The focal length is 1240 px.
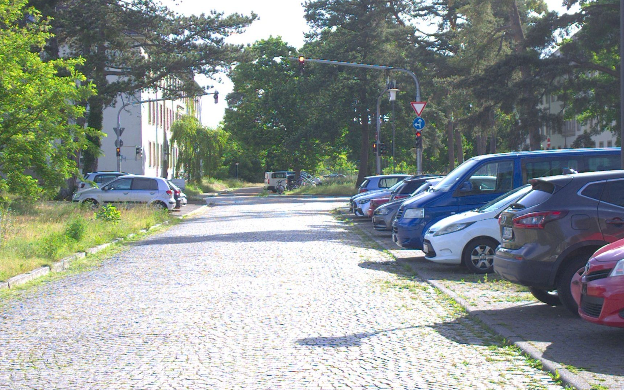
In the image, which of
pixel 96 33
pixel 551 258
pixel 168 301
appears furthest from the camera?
pixel 96 33

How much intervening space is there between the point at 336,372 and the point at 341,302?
5.17m

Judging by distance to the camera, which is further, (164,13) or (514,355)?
(164,13)

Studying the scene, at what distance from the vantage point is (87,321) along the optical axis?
13.2 m

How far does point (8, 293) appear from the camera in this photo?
55.5ft

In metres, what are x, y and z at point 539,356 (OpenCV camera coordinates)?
(1.97, 1.39, 10.78)

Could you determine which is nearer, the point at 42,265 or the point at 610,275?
the point at 610,275

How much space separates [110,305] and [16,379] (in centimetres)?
546

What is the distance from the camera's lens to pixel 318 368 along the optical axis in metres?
9.80

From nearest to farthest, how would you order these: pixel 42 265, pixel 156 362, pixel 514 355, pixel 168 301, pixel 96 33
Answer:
pixel 156 362 → pixel 514 355 → pixel 168 301 → pixel 42 265 → pixel 96 33

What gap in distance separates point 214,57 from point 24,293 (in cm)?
4792

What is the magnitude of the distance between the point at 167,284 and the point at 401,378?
27.4 feet

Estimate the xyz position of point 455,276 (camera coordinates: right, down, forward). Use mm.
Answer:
(2263, 1272, 19523)

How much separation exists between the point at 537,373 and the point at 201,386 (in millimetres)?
2833

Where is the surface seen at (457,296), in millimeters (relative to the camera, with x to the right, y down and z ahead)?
(1899, 1310, 16201)

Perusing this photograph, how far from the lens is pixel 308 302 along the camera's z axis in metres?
14.6

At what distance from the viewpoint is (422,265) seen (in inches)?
849

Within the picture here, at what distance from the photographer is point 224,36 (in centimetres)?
6741

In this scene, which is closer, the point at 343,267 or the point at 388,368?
the point at 388,368

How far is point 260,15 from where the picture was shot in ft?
219

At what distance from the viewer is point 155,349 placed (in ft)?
35.6

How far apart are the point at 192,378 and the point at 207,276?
9348 millimetres

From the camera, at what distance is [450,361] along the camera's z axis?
10376mm
